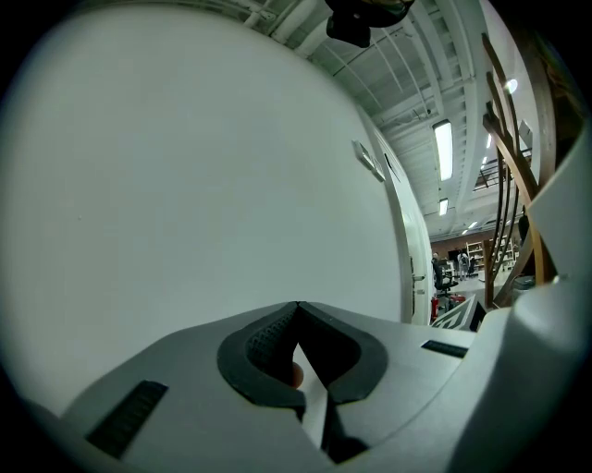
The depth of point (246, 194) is 15cm.
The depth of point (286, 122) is 22cm.
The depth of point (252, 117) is 17cm.
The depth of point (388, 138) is 132cm.
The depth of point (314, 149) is 25cm.
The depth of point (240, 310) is 12cm.
